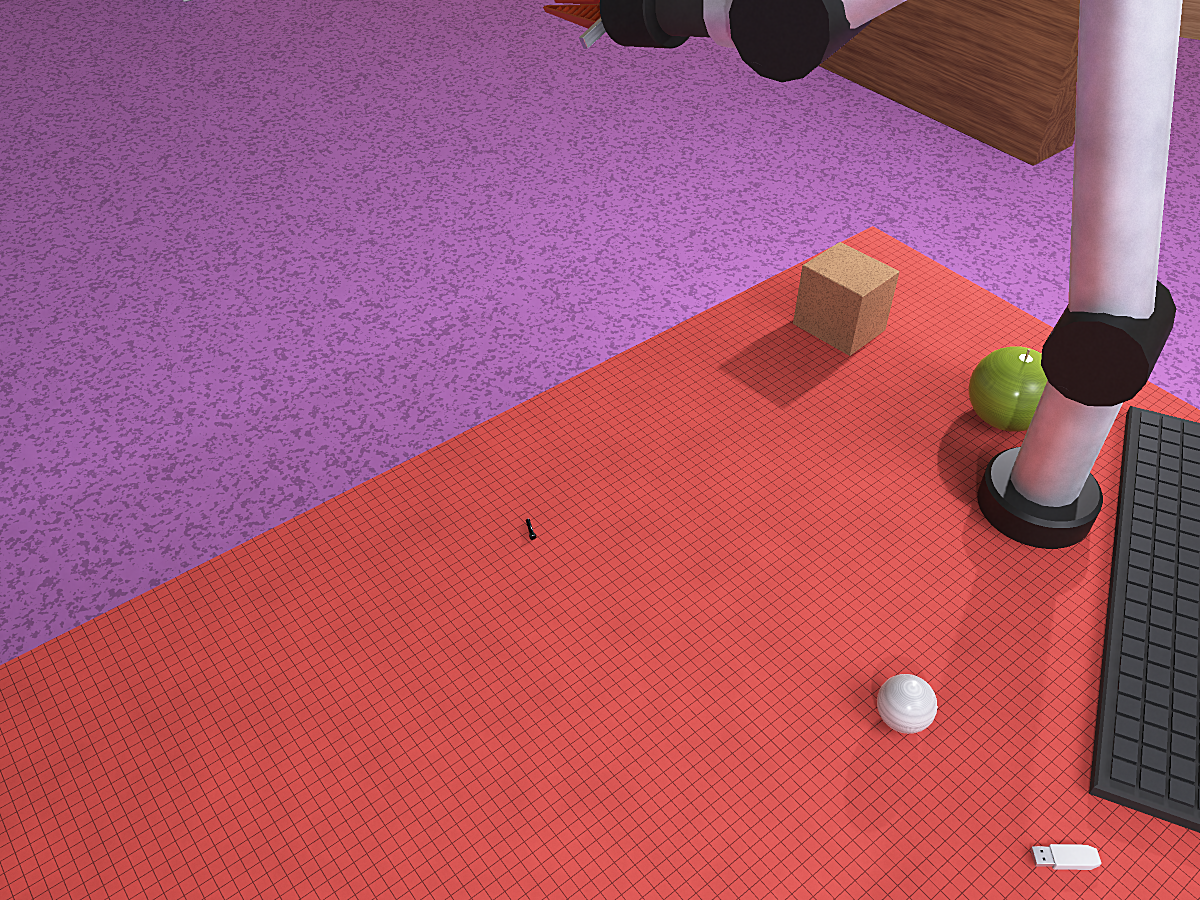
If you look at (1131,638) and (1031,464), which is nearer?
(1131,638)

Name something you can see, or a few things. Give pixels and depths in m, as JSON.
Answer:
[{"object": "plug", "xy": [1066, 857], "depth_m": 0.695}]

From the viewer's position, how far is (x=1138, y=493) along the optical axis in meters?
0.921

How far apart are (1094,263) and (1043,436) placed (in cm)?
16.6

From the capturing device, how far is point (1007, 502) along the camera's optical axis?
889 millimetres

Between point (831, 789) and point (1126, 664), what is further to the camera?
point (1126, 664)

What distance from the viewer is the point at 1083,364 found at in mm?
772

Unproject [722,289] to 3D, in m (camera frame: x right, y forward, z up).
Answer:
(0.264, 2.228, 0.345)

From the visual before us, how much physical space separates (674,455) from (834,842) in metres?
0.387

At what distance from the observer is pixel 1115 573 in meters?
0.861

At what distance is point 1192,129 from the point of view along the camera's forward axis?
8.993ft

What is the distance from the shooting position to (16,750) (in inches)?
29.89

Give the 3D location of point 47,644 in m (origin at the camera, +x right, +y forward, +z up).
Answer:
(-0.441, 0.825, -0.155)

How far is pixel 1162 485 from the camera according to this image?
3.044 feet

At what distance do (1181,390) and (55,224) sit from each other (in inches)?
96.73

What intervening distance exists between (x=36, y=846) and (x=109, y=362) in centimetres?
153.2

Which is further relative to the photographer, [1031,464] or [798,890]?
[1031,464]

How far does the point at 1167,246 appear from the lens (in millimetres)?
2347
